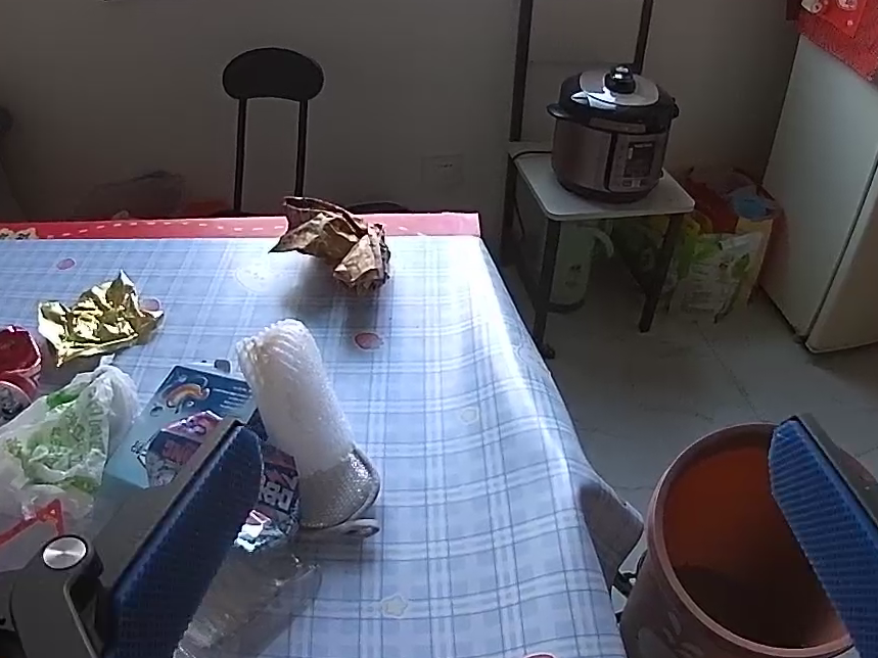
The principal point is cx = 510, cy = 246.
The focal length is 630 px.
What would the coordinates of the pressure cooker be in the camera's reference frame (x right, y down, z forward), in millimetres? (240, -213, 1380)
